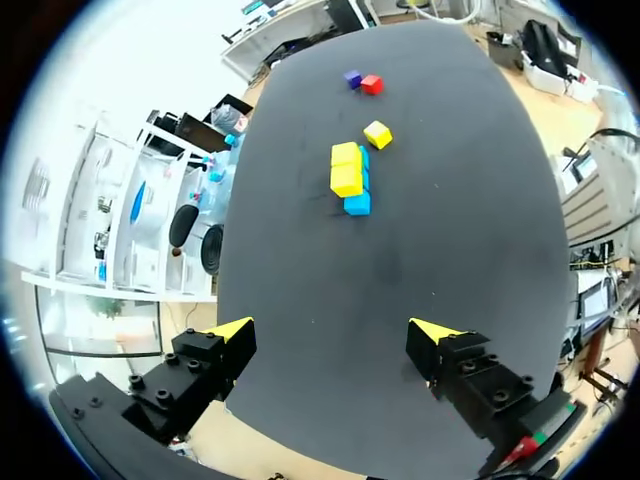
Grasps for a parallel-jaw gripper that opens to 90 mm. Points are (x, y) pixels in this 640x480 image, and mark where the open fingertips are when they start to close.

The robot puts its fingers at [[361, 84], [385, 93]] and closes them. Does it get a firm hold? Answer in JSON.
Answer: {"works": true}

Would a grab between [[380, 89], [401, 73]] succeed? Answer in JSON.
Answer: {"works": false, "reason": "finger_hits_object"}

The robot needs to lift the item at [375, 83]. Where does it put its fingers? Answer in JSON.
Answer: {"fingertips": [[367, 98], [389, 81]]}

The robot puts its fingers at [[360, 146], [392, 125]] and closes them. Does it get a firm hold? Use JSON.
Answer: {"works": true}

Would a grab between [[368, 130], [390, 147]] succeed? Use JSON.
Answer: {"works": true}

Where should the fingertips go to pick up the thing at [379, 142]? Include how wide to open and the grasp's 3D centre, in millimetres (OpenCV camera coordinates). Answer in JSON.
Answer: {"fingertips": [[367, 147], [390, 128]], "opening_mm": 54, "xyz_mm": [83, -180, 316]}

